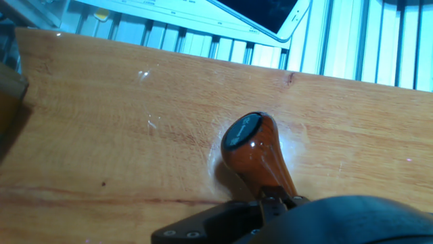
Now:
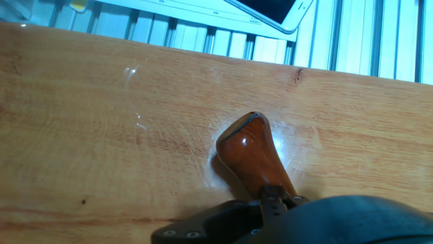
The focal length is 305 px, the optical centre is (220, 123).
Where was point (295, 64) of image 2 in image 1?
[288, 69]
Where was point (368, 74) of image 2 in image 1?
[352, 78]
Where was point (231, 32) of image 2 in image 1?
[233, 40]
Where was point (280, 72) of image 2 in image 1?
[275, 76]
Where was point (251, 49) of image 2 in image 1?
[250, 55]
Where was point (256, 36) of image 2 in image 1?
[255, 44]
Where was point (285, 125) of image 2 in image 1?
[278, 121]
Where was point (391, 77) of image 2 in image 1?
[372, 81]
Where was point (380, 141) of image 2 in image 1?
[360, 137]
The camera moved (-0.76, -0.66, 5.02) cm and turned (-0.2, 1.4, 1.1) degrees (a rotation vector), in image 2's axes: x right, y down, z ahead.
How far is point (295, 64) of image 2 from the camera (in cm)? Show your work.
Match in image 1: (288, 69)
Lens distortion: small
Without the rotation = (288, 69) rotated by (0.2, -1.4, -1.1) degrees = (279, 67)
Parallax in x = 279 - 295 = -16 px
Pixels from centre = 279 - 220 = 59 px
Depth = (focal length * move right - pixels from centre * move ahead) / parallax = (305 * (-0.76) - 59 * 5.02) / (-16) = (-231.8 - 296.18) / (-16) = -527.98 / (-16) = 33.0 cm
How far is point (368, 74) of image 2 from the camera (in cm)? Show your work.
Match in image 1: (352, 78)
Lens distortion: small
Without the rotation = (352, 78) rotated by (0.2, -1.4, -1.1) degrees = (342, 75)
Parallax in x = 342 - 368 = -26 px
Pixels from centre = 342 - 220 = 122 px
Depth = (focal length * move right - pixels from centre * move ahead) / parallax = (305 * (-0.76) - 122 * 5.02) / (-26) = (-231.8 - 612.44) / (-26) = -844.24 / (-26) = 32.5 cm
